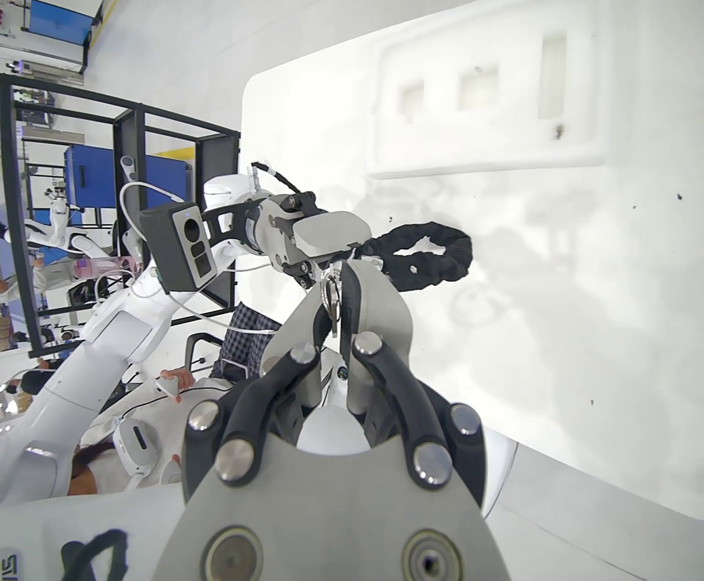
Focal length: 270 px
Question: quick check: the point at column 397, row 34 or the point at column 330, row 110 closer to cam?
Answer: The closer one is the point at column 397, row 34.

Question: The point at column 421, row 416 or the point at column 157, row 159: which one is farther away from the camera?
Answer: That would be the point at column 157, row 159.

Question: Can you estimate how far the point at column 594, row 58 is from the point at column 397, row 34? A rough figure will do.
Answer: Close to 261 mm.

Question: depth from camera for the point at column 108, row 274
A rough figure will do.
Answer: It's roughly 1018 mm from the lens.

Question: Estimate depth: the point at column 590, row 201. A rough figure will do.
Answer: 292 mm.

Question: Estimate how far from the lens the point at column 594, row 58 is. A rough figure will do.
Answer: The depth is 245 mm.

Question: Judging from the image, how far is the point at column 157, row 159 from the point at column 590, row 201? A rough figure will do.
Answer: They're about 2402 mm apart.

